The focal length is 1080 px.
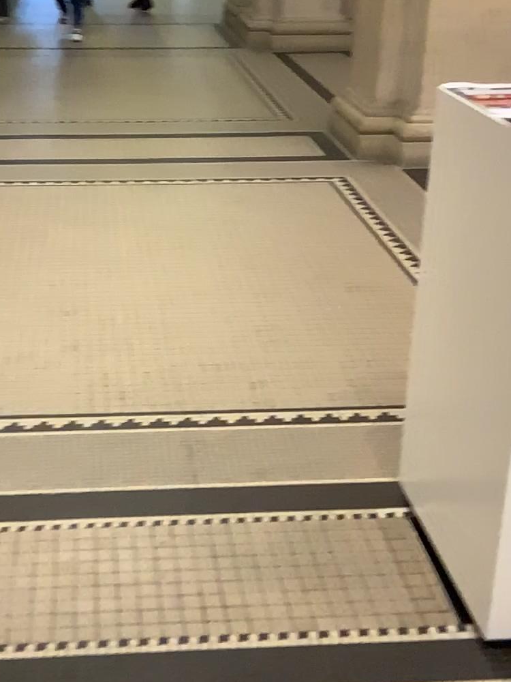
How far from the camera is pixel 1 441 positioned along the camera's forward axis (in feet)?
9.38

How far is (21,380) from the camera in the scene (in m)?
3.20

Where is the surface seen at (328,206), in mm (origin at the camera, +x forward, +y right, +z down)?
(4922, 326, -606)

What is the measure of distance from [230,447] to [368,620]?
2.51 ft

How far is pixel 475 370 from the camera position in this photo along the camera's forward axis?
2.10 meters

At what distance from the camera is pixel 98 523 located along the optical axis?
2537 mm

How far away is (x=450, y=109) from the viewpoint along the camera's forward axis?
212cm

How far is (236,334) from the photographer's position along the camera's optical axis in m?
3.58

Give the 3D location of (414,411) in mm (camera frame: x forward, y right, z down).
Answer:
(2437, 351, 155)

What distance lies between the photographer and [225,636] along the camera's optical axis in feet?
7.16

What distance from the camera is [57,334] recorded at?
352 centimetres

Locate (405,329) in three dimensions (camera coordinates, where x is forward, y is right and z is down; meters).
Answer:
(3.69, 0.50, -0.04)

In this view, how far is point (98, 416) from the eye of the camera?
9.89 ft
